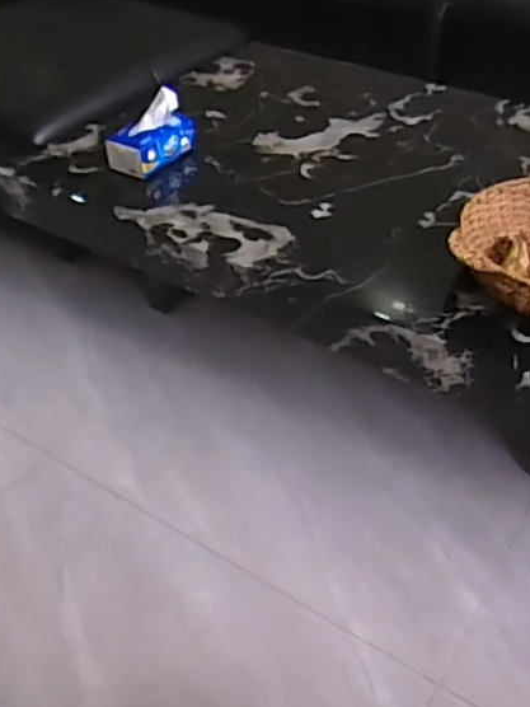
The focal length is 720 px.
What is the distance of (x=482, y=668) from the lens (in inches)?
40.45

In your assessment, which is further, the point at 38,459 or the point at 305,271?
the point at 38,459

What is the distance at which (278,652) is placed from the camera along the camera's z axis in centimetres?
104.5

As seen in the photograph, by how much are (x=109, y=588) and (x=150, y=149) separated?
0.816 metres

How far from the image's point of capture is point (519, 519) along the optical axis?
3.990ft

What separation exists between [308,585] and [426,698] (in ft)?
0.812

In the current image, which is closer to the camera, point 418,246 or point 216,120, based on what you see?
point 418,246

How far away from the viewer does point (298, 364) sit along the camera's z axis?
4.962 feet

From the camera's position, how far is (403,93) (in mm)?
1759

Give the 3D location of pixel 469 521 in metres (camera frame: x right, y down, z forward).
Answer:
(0.354, 0.290, 1.219)

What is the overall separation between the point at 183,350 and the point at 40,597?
632 mm

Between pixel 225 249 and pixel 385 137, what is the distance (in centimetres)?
55.5

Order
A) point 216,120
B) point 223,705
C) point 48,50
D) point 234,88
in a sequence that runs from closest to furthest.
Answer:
point 223,705, point 216,120, point 234,88, point 48,50

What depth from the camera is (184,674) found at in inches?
41.27

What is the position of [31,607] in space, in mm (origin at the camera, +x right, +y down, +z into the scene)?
(-362, 394, 1126)

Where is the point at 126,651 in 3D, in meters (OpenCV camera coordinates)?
(-0.207, 0.449, 1.082)

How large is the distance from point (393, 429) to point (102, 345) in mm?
685

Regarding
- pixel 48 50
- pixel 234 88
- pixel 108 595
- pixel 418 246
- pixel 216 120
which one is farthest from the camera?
pixel 48 50

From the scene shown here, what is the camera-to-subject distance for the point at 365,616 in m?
1.101

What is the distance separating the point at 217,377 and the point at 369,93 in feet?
2.606

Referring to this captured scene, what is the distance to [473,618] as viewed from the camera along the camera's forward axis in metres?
1.091

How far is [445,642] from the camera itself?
1065 mm
